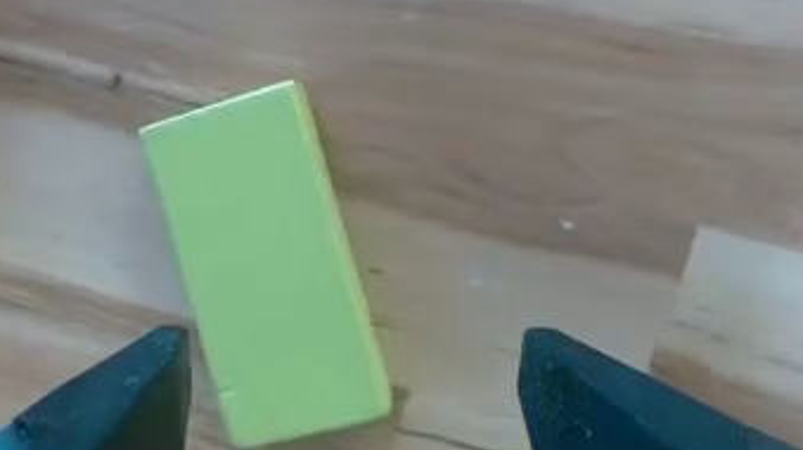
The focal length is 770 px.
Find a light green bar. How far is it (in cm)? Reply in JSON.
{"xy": [264, 264], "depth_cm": 13.6}
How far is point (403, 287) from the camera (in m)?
0.145
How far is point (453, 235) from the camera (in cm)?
14.2
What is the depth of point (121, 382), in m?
0.084
